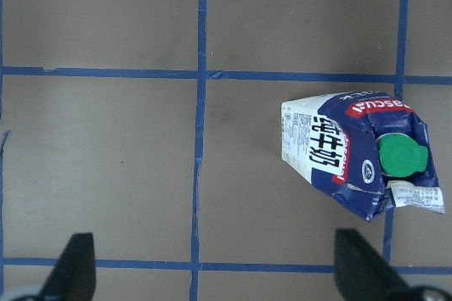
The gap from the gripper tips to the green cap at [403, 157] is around 196 millimetres.
